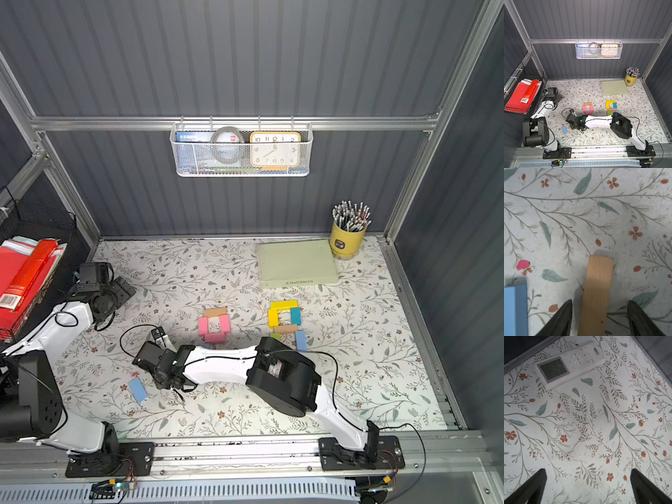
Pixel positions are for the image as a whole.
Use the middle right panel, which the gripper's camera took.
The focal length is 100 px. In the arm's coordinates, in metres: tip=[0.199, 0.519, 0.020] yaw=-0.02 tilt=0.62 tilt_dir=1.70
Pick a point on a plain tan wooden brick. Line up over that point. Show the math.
Plain tan wooden brick: at (597, 283)
Where the gripper would land: (601, 306)
Gap right in the image ≈ -0.003 m
Gap up in the image ≈ 0.022 m
Image right, in the arm's axes = (cos(yaw), sin(yaw)) = (cos(-0.02), sin(-0.02)) = (1.000, -0.020)
Image up, in the arm's axes = (-sin(yaw), cos(yaw)) = (0.020, 1.000)
Move = gap right * image right + gap up * image up = -0.003 * (1.000, -0.020) + 0.022 * (0.020, 1.000) = (-0.003, 0.022) m
New position = tip + move = (0.199, 0.519) + (-0.003, 0.022) = (0.196, 0.541) m
Length of the move = sqrt((-0.003)^2 + 0.022^2) = 0.022 m
Lined up already (within 0.02 m)? 0.022 >= 0.02, so no
